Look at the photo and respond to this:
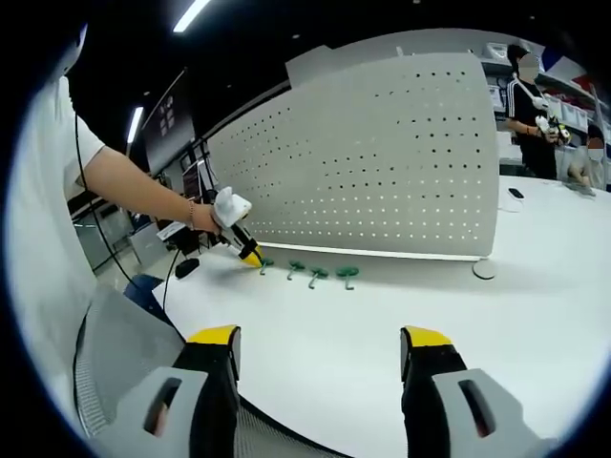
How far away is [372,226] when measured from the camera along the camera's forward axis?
0.390 m

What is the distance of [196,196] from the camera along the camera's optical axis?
0.861 m

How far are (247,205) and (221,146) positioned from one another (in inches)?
9.59

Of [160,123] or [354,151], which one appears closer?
[354,151]

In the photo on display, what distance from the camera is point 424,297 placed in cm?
27.4

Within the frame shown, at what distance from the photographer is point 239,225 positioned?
1.539 feet

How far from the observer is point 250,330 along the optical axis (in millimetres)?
298

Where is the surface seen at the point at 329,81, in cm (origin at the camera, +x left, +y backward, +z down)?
(-2.2, -28.6, -27.5)

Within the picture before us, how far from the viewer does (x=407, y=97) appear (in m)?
0.242

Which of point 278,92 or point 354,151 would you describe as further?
point 278,92

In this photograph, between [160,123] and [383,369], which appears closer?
[383,369]

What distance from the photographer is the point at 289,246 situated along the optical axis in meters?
0.548

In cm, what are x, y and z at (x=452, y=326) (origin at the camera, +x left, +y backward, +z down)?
(-18.2, -20.8, 12.5)

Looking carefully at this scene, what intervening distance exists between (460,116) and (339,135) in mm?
218

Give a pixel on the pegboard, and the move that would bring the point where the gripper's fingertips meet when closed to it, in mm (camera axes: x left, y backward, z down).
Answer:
(383, 163), offset (-102, -193, -178)

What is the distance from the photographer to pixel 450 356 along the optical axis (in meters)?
0.065

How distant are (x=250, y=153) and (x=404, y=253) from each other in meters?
0.427

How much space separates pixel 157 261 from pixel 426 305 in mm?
4436
